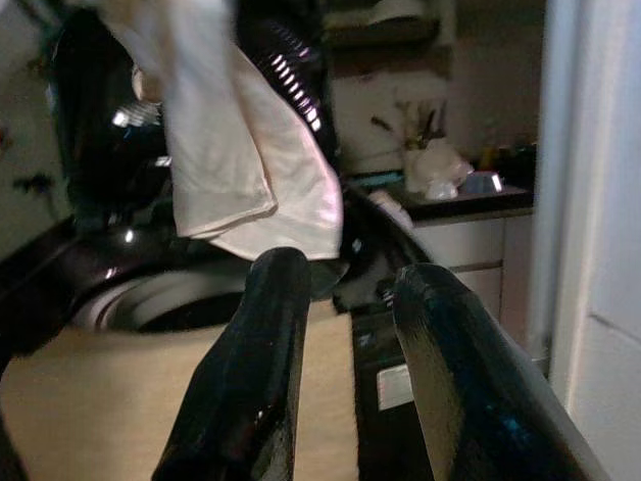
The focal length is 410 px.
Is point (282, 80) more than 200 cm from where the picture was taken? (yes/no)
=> no
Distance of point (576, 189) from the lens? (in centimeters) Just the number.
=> 31.4
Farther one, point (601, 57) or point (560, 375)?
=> point (560, 375)
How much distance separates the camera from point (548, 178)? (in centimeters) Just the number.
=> 33.5
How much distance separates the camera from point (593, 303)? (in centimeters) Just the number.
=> 32.4
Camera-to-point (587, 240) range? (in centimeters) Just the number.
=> 31.5
